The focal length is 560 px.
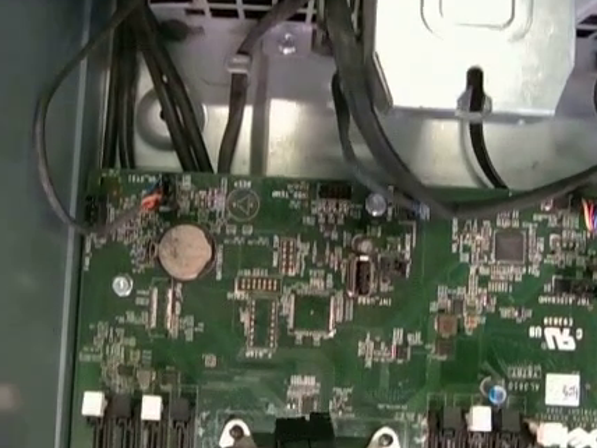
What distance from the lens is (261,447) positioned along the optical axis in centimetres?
20.3

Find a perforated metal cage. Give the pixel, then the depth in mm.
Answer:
(472, 0), 132 mm

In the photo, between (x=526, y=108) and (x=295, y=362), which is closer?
(x=526, y=108)

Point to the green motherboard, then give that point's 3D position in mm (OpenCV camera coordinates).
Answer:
[320,307], at (8, 32, 210)

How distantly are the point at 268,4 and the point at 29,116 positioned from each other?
9.5 cm

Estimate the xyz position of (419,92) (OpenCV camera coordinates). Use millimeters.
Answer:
(28, -31, 131)

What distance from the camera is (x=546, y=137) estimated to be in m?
0.230

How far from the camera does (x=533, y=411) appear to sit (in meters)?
0.213

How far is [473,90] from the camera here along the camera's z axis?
5.26 inches

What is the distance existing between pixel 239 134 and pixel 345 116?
8.0 cm

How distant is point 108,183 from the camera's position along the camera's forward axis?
8.20 inches

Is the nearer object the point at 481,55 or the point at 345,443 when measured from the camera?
the point at 481,55

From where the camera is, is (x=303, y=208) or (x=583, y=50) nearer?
(x=303, y=208)

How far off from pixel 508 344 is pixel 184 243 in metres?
0.127

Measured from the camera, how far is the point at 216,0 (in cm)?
20.1

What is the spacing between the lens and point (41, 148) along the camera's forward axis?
16.7 centimetres

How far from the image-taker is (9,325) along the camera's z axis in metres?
0.160

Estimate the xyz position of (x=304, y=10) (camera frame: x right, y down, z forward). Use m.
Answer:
(0.002, -0.080, 0.206)

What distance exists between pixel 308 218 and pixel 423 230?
0.044 m
